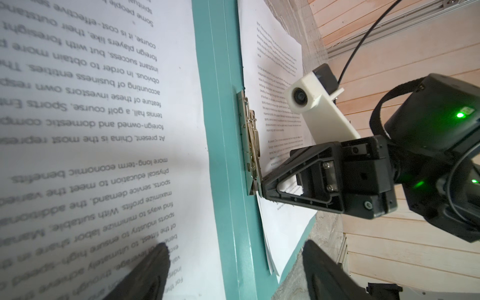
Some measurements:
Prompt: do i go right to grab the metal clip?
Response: yes

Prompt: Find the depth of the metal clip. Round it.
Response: 0.17 m

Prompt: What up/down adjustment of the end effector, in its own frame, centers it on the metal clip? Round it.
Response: 0.02 m up

